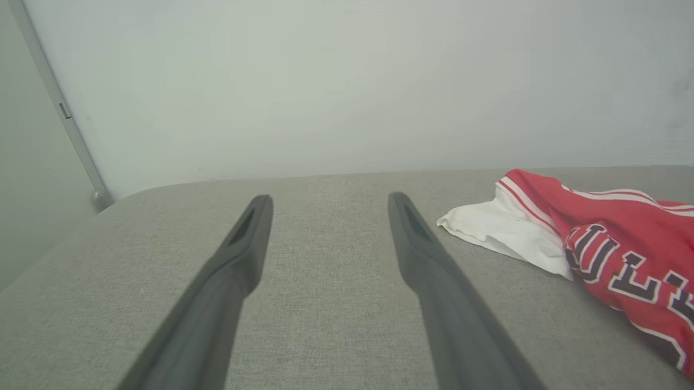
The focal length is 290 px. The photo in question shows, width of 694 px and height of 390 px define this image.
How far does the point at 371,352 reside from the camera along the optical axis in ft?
0.719

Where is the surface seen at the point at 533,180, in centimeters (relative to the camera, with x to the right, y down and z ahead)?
(22.5, -1.8, 35.0)

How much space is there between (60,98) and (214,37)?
0.402m

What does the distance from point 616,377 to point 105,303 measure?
41.9 centimetres

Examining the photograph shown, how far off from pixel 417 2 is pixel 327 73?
0.710ft

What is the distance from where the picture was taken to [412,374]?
0.206 metres

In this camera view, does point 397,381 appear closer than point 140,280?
Yes

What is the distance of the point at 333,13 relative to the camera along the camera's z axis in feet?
1.784

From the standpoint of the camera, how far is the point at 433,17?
54.3cm

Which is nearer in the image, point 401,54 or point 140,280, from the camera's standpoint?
point 140,280

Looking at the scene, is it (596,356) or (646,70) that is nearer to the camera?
(596,356)

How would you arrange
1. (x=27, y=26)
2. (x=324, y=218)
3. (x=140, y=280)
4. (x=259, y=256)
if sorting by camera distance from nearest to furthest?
(x=259, y=256)
(x=140, y=280)
(x=324, y=218)
(x=27, y=26)

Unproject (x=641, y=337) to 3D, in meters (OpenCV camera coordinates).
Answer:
(0.223, 0.109, 0.214)

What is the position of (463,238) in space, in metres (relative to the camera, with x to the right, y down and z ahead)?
(0.126, 0.046, 0.319)

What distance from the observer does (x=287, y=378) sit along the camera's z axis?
206 mm

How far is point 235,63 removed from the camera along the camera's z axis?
59.0cm

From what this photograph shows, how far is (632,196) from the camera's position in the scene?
257 millimetres

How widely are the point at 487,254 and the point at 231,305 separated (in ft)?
0.927

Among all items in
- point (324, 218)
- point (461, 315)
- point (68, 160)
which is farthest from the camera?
point (68, 160)

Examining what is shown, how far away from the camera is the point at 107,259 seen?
32.6 centimetres

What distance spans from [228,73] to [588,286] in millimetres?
667

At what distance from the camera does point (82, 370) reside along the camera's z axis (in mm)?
215

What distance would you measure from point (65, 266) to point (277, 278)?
26.1 cm
